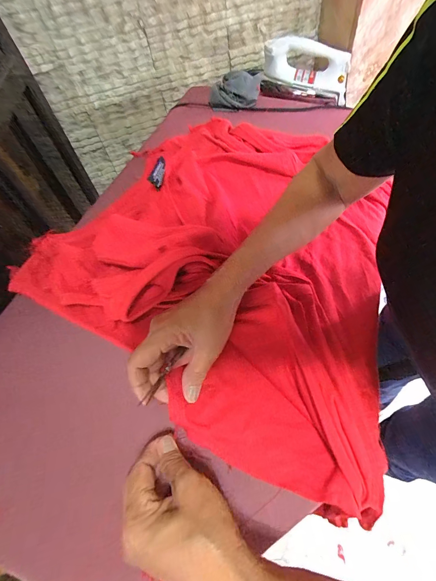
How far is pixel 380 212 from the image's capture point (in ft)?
1.488

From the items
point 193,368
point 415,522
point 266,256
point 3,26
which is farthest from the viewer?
point 415,522

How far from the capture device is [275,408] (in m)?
0.317

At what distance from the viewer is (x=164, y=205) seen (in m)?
0.403

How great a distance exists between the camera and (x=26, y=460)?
1.000ft

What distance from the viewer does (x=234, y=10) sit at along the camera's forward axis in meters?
0.655

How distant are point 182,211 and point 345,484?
1.151 feet

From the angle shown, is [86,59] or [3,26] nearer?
[3,26]

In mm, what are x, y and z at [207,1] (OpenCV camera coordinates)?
(-24, -676, 628)

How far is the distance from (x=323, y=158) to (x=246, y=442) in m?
0.323

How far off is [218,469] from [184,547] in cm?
9.3

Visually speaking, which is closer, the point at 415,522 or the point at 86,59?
the point at 86,59

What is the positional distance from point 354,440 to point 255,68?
0.919 m

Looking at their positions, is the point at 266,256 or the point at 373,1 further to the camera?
the point at 373,1

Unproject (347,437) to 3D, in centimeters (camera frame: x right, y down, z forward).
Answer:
(12.7, 14.2, 28.4)

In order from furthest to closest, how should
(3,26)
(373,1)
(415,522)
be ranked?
(415,522) → (373,1) → (3,26)

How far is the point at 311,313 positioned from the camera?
341mm

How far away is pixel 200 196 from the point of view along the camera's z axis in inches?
15.52

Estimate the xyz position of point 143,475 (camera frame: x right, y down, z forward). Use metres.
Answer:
(-0.060, 0.151, 0.248)

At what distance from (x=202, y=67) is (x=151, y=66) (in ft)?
0.456

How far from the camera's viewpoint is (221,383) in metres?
0.326

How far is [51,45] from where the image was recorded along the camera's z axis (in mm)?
595

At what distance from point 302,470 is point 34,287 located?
362 millimetres
